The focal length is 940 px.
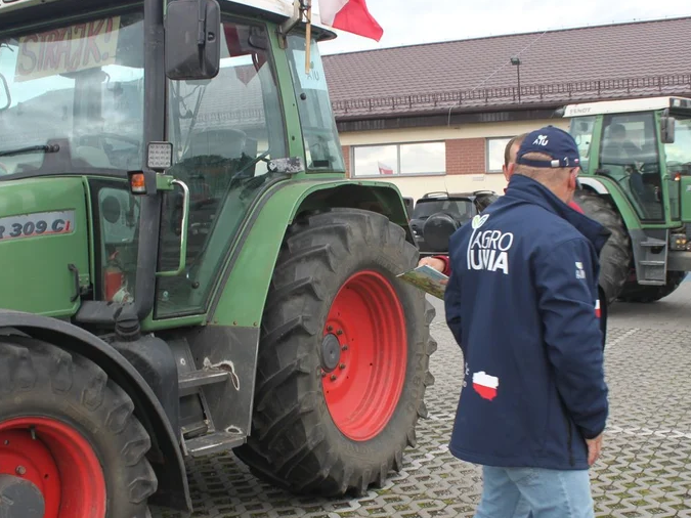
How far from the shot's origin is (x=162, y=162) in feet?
12.3

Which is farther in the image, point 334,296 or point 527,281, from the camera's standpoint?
point 334,296

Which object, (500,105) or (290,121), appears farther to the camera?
(500,105)

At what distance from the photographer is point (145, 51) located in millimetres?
3782

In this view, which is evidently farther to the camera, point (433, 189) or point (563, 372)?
point (433, 189)

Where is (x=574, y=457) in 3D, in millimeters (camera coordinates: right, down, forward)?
(666, 576, 2729)

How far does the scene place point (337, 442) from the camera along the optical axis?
4.44 metres

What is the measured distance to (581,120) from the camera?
11873 mm

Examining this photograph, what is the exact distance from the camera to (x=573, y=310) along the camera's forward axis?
267 cm

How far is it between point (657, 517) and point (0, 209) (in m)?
3.23

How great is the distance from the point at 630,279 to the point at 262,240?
848cm

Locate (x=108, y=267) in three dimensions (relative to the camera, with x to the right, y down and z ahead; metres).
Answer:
(-0.99, 0.04, 3.89)

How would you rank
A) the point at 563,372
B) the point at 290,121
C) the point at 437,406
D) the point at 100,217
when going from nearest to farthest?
the point at 563,372 < the point at 100,217 < the point at 290,121 < the point at 437,406

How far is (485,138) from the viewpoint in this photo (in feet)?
76.0

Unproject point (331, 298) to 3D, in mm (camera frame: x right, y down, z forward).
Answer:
(-68, 185, 4403)

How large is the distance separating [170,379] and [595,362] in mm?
1808

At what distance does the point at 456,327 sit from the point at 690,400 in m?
4.22

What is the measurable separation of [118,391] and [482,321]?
4.34 ft

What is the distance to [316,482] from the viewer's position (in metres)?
4.40

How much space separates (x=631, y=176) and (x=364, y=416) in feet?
24.4

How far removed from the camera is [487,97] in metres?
23.6

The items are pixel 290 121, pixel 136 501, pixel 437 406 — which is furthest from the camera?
pixel 437 406

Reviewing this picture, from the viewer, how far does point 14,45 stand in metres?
4.18
